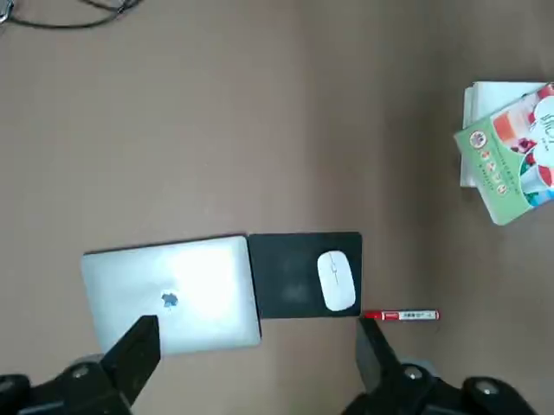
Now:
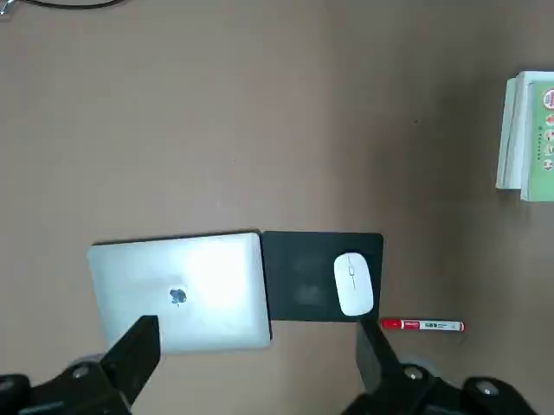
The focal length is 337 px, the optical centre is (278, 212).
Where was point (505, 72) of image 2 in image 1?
[463, 82]
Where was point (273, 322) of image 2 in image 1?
[262, 320]
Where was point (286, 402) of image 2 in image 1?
[277, 397]
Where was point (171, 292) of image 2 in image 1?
[163, 297]
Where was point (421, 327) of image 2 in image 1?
[401, 317]
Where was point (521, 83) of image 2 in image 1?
[476, 92]
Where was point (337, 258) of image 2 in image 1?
[320, 257]
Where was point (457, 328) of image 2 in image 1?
[433, 316]
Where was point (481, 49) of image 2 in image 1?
[441, 63]
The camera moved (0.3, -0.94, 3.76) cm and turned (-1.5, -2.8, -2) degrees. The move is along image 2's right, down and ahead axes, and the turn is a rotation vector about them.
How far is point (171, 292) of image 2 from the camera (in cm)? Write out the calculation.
Match in image 1: (163, 297)
Lens distortion: small
Without the rotation = (163, 297) rotated by (1.5, 2.8, 2) degrees = (179, 283)
Parallax in y = 283 - 292 = -9 px, too small to triangulate
Estimated depth ≈ 59.5 cm
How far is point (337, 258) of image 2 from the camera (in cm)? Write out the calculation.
Match in image 1: (320, 257)
Lens distortion: small
Without the rotation = (320, 257) rotated by (1.5, 2.8, 2) degrees = (335, 250)
Parallax in y = 250 - 258 = -8 px, too small to triangulate
Estimated depth ≈ 57.0 cm
